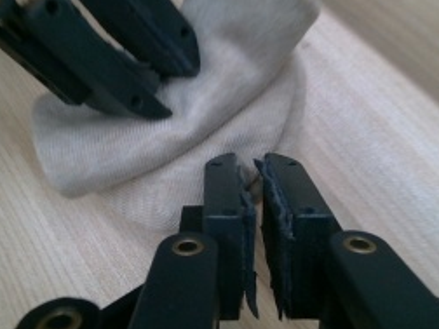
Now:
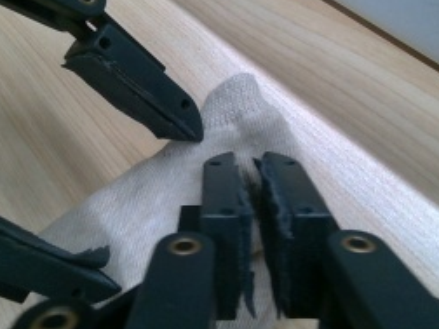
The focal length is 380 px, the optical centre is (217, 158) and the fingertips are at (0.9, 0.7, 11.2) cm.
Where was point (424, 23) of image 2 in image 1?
out of view
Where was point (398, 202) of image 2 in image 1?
[406, 104]
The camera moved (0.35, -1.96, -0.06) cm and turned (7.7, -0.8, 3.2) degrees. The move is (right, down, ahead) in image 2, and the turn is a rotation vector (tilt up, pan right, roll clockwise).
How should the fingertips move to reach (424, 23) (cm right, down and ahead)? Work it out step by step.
In image 1: out of view, so can't triangulate
Estimated depth ≈ 13.2 cm
Right of the camera = (x - centre x) × depth / focal length = (424 - 217) × 13.2 / 380 = 7.2 cm
Down from the camera = (y - centre y) × depth / focal length = (23 - 158) × 13.2 / 380 = -4.7 cm
Offset = (right, down, depth) - fingertips = (7.2, -4.7, 13.2) - (0.9, 0.7, 11.2) = (6.3, -5.4, 2.0) cm
Would closing now pinch that exact spot? no
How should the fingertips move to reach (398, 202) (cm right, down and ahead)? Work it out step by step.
In image 1: (406, 104)
Lens distortion: small
Corrected for the turn = (406, 104) rotated by (-7.7, 0.8, -3.2) degrees = (409, 145)
Parallax in y = 145 - 202 = -57 px
Pixels from centre = 145 - 158 = -13 px
Depth = (focal length × move down - pixels from centre × move ahead) / parallax = (380 × (-1.96) - (-13) × (-0.06)) / (-57) = (-744.8 - 0.78) / (-57) = -745.58 / (-57) = 13.1 cm
Right of the camera = (x - centre x) × depth / focal length = (398 - 217) × 13.1 / 380 = 6.2 cm
Down from the camera = (y - centre y) × depth / focal length = (202 - 158) × 13.1 / 380 = 1.5 cm
Offset = (right, down, depth) - fingertips = (6.2, 1.5, 13.1) - (0.9, 0.7, 11.2) = (5.3, 0.8, 1.9) cm
Would closing now pinch that exact spot? no
